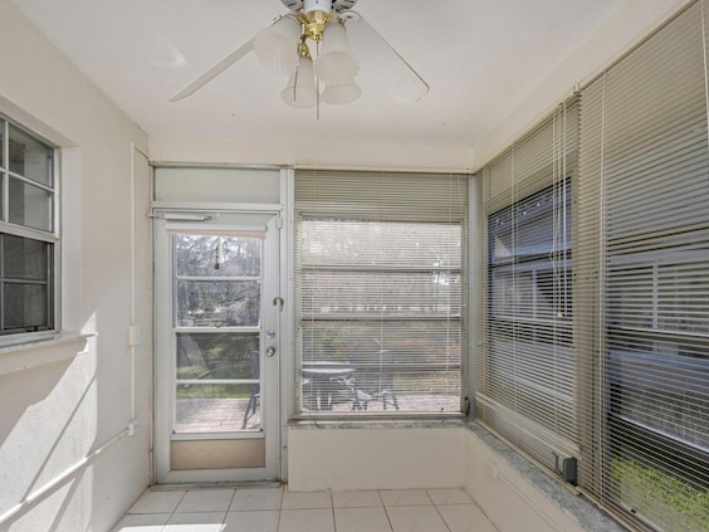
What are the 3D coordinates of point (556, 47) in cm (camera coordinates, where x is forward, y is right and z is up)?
(189, 93, 101)

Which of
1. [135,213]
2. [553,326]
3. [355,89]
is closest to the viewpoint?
[355,89]

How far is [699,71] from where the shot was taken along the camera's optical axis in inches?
51.4

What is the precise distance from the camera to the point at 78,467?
2.03 metres

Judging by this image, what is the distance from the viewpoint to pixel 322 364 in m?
3.08

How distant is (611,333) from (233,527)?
7.67 ft

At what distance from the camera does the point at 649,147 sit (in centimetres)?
149

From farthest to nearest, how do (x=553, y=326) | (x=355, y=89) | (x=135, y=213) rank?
1. (x=135, y=213)
2. (x=553, y=326)
3. (x=355, y=89)

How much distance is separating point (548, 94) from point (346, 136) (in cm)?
137

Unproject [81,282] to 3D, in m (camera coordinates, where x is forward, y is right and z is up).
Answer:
(2.08, -1.40, -0.08)

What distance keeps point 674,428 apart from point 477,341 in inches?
68.4

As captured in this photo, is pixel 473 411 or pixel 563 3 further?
pixel 473 411

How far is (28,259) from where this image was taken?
1.86 m

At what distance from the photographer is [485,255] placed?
3.02 metres

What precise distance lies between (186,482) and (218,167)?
2.35 m

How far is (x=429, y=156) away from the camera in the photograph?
3208mm

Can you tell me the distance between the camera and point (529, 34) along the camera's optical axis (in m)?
1.80

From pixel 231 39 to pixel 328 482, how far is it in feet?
9.19

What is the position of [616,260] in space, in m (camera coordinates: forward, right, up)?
(1.66, 1.06, 0.02)

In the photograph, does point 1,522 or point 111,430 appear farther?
point 111,430

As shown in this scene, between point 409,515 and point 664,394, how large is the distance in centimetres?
179

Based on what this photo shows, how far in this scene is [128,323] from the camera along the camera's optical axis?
263 cm

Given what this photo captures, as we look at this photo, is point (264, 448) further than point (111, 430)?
Yes
